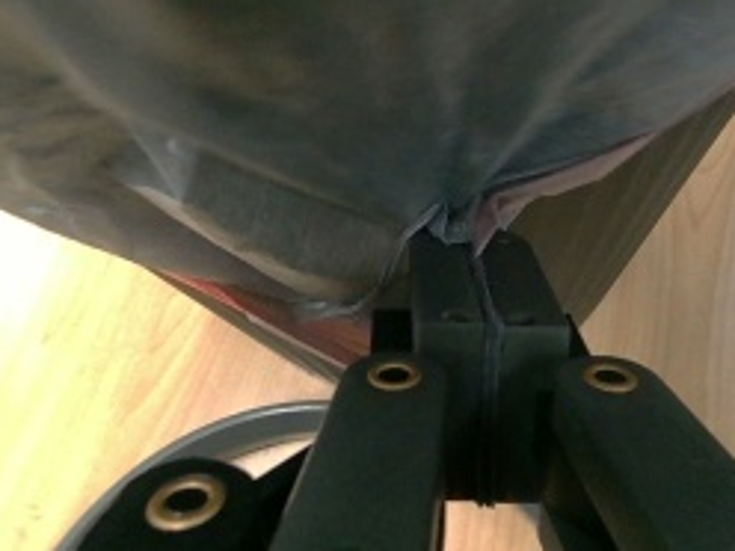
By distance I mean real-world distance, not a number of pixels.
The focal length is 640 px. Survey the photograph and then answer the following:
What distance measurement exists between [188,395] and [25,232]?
0.428ft

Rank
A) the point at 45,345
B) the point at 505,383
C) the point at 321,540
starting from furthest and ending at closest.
the point at 45,345 → the point at 505,383 → the point at 321,540

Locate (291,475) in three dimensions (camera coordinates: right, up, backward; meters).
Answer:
(-0.008, -0.023, -0.072)

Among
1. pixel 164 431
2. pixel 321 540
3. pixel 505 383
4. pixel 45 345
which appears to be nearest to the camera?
pixel 321 540

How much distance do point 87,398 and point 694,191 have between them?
0.974 ft

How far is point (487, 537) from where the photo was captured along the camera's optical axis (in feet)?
0.817

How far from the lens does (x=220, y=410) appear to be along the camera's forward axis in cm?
29.0

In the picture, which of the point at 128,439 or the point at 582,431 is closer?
the point at 582,431

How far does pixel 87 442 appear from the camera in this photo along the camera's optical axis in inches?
11.61

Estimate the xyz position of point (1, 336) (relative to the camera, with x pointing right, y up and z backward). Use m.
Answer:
(-0.176, -0.030, -0.324)

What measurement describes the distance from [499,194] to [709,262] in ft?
0.677

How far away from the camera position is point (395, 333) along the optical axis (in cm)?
10.1

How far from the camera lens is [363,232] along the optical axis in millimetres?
125

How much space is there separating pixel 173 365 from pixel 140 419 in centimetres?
2.7

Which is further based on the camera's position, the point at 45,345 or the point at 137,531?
the point at 45,345

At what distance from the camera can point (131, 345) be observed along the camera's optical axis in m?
0.309

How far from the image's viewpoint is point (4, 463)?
29.8cm

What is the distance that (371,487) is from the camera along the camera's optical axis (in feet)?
0.199

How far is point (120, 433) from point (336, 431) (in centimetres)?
25.4

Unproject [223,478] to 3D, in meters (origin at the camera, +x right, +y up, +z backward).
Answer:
(-0.014, -0.021, -0.065)

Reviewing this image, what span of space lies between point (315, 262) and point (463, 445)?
52mm

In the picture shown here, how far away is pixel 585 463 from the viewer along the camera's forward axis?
0.068 m

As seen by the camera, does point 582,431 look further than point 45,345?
No
